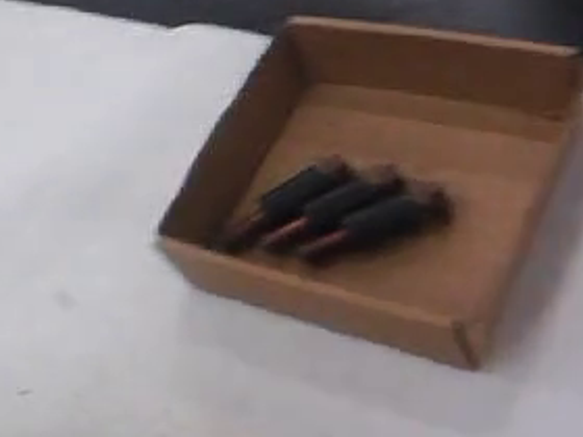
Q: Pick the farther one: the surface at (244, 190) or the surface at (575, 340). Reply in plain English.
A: I'd go with the surface at (244, 190).
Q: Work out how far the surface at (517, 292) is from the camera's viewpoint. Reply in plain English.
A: Looks like 44.9 cm.
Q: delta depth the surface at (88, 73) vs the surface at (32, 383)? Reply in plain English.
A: 12.9 cm farther.
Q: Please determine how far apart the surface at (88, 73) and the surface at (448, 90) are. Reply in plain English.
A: Roughly 22.5 cm in a straight line.
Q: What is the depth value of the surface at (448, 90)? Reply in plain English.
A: 52.1 cm, roughly.
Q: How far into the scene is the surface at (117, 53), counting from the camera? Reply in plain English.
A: It's roughly 62.2 cm from the lens.
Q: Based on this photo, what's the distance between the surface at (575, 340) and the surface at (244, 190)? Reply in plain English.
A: 18.3 cm
